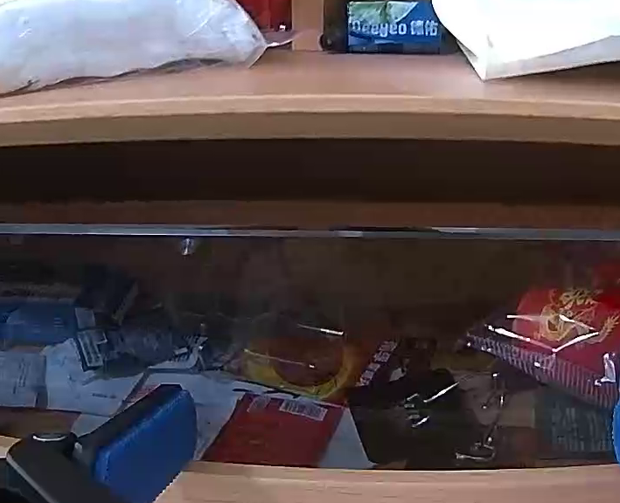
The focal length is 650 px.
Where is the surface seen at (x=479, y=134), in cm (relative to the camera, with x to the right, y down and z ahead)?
(4.9, -3.4, 18.2)

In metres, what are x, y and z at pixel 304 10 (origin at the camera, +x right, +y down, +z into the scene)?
(-0.004, -0.110, 0.284)

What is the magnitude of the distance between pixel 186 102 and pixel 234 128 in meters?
0.017

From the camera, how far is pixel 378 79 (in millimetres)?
206

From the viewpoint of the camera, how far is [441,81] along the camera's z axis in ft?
0.667

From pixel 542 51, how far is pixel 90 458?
146 mm

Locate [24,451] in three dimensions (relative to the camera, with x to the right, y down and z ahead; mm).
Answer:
(-43, 29, 86)

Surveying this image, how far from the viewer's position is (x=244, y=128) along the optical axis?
18.8 cm

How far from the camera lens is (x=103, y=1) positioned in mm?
216

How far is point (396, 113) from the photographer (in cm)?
18.0

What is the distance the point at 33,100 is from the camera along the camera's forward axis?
20.4cm

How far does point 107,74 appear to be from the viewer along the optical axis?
22.7 cm

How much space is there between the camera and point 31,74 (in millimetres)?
212

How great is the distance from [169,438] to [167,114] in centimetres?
10.5

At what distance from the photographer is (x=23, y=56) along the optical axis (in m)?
0.207
